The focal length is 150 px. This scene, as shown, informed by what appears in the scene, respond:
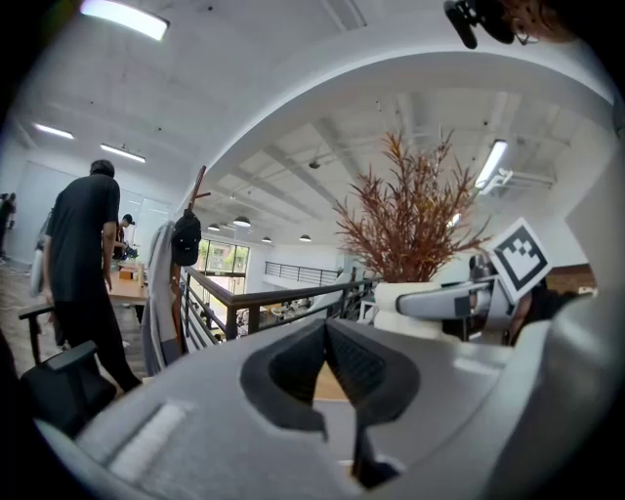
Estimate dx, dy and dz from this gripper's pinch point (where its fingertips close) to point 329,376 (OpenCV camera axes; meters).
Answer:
(0.048, 0.494, 0.391)

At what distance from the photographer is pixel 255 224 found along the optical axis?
5.904 metres

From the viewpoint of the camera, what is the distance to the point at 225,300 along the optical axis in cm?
68.5

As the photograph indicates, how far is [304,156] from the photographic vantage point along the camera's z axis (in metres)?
2.906

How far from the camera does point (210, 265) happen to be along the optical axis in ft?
16.042

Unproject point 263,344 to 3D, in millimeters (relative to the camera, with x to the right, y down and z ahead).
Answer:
(-28, 50, 66)

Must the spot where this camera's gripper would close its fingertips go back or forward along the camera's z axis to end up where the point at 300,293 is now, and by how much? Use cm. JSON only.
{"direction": "forward", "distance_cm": 102.3}

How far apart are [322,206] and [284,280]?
3.351m

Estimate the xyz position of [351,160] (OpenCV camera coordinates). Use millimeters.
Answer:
(729, -1826, 2788)

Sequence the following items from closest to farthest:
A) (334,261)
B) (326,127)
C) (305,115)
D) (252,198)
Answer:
(305,115) < (326,127) < (252,198) < (334,261)

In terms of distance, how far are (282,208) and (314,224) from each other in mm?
1471

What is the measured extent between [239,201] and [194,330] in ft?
13.739

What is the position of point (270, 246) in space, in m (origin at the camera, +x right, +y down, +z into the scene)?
(-2.054, -0.030, 6.335)

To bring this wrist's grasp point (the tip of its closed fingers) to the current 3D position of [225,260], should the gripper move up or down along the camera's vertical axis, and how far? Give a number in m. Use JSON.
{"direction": "down", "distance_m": 0.462}

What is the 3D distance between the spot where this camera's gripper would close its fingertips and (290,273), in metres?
6.026

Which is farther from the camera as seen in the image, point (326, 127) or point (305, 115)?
point (326, 127)

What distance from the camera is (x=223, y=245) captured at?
5.200 metres

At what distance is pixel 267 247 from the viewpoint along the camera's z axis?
6.245m

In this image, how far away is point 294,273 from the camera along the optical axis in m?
5.908

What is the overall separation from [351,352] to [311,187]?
4201 mm

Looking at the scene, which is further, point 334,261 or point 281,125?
point 334,261

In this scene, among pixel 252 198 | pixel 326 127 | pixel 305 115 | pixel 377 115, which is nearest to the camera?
pixel 305 115

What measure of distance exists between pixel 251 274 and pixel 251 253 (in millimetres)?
894

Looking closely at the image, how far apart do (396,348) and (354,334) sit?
0.088ft

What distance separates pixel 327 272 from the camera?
5529mm

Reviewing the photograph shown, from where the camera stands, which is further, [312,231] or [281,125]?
[312,231]

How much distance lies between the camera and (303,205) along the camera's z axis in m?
5.183
